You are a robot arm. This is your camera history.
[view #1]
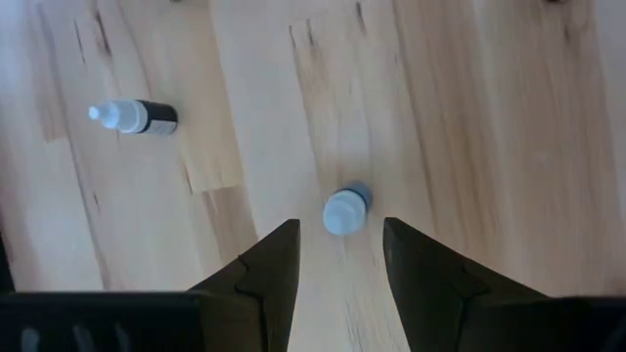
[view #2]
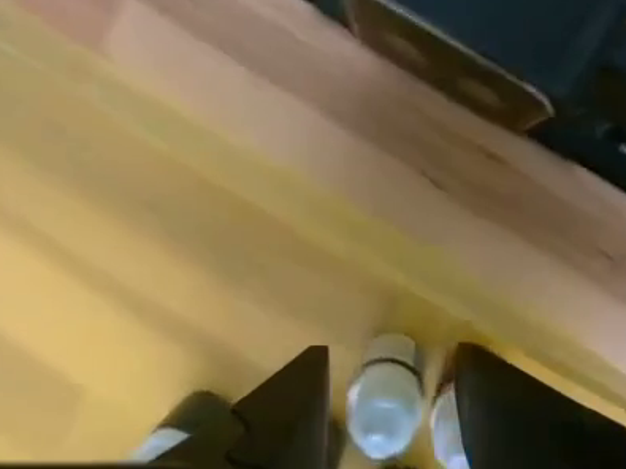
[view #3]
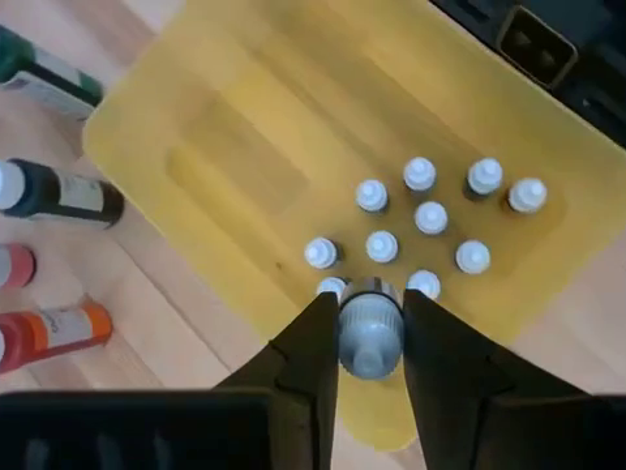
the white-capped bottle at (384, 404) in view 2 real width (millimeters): 18
